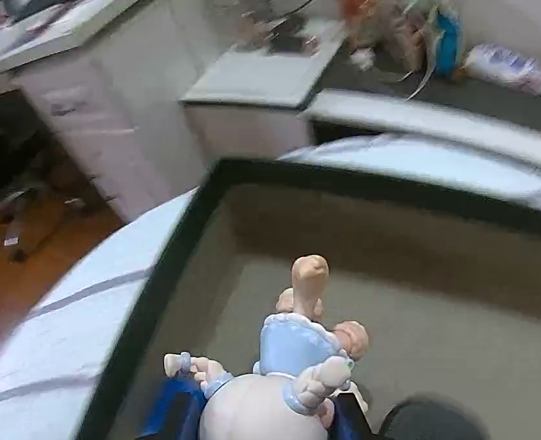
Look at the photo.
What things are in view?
A figurine, a dark-rimmed bin, a striped cloth, cabinets and a cluttered counter

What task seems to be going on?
The gripper seems to be picking up or placing a toy at the bin.

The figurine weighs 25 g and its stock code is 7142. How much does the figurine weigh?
25 g

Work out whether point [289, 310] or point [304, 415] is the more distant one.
Point [289, 310].

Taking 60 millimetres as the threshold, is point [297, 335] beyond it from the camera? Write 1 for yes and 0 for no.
1

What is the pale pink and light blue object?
It is a small toy figurine in light blue clothing.

